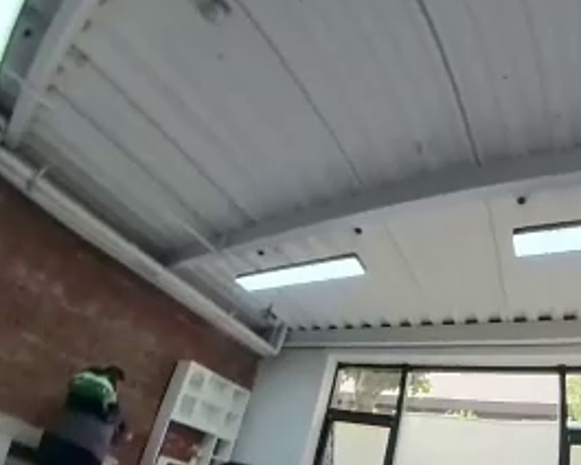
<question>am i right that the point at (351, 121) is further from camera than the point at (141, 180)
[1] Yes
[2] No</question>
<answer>[2] No</answer>
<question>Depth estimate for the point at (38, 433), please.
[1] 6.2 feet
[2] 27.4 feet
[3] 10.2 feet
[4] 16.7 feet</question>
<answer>[1] 6.2 feet</answer>
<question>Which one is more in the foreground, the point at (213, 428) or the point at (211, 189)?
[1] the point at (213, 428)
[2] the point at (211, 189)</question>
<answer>[2] the point at (211, 189)</answer>
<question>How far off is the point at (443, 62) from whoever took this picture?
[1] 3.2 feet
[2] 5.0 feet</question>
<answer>[2] 5.0 feet</answer>
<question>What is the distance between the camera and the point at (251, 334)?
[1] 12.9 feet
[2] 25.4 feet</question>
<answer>[1] 12.9 feet</answer>
